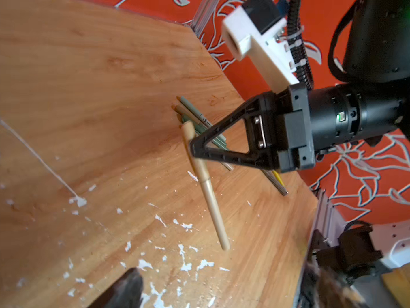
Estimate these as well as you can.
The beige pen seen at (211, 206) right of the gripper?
no
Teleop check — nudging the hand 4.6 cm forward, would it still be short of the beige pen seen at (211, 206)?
yes
